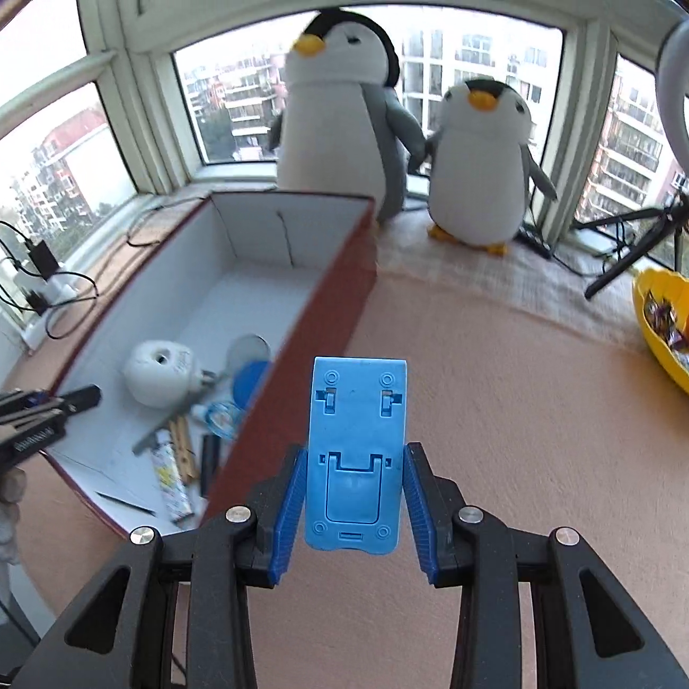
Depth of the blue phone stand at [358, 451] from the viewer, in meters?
0.110 meters
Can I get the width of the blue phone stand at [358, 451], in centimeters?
3.4 centimeters
